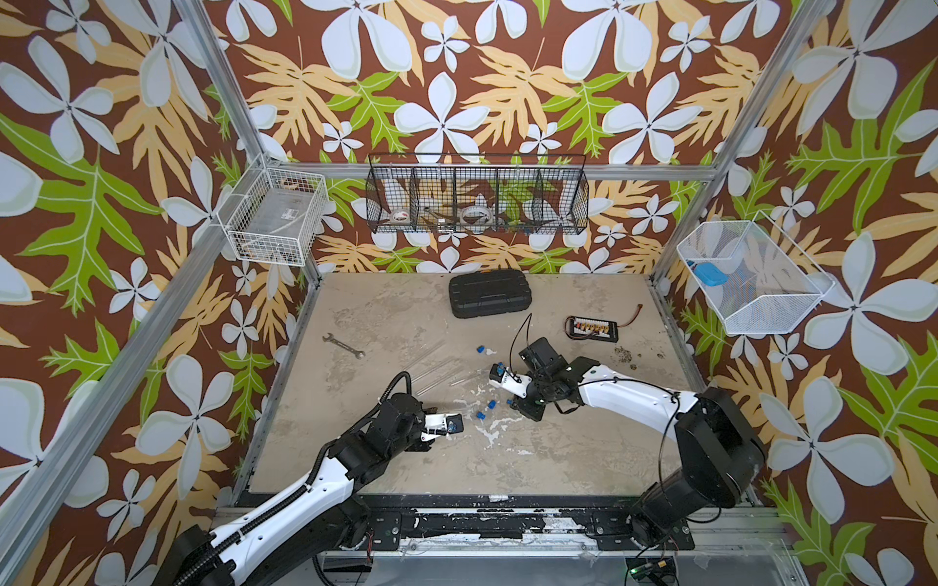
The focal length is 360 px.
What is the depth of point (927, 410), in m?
0.514
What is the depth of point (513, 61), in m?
0.767
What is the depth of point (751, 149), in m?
0.864
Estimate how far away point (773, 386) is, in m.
0.784
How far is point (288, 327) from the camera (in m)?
1.106
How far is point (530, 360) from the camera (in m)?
0.728
